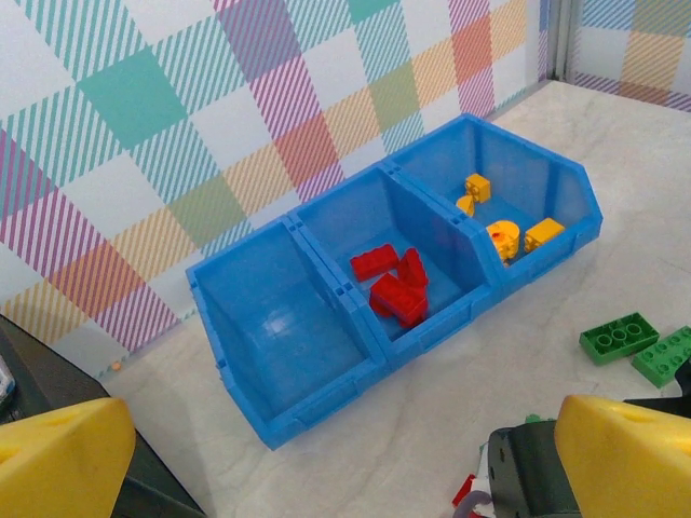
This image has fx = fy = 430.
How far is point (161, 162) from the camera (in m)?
0.542
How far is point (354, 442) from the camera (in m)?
0.452
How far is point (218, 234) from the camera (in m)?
0.636
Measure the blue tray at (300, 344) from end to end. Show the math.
Real size ≈ 45.7 cm
Endpoints: (219, 366), (568, 160)
Size in the image = √((568 − 219)² + (366 − 160)²) = 405 px
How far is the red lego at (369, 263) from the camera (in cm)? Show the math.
Real size ≈ 6.3 cm
Endpoints: (354, 270), (396, 253)
Size in the image = √((396 − 354)² + (270 − 253)²) = 45 px
Depth = focal length × real size / size in the image = 430 × 6.3 / 45 = 60.2 cm
